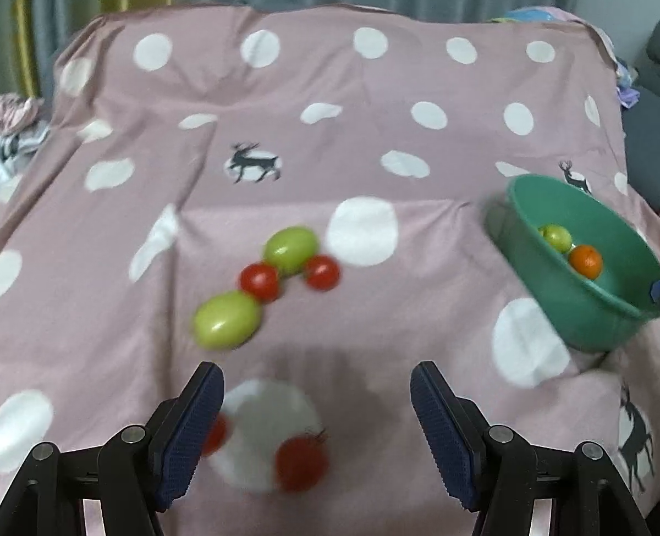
Does the point at [434, 291] sit beyond the 40 cm mark from the camera?
no
Compute the depth of the point at [554, 226] in camera coordinates.
32.9 cm
the camera and the point at [579, 209] less than 70 cm apart?
yes
Work out which of the point at [452, 240] and the point at [209, 502] is closer to the camera.
the point at [209, 502]
Find the distance between the point at [114, 110] and the camera.
44.7 cm
how far away is the point at [554, 226] from the point at [502, 415]
24.8 cm
Does the point at [502, 415] fall at a range of less than 28 cm from the camera?
yes
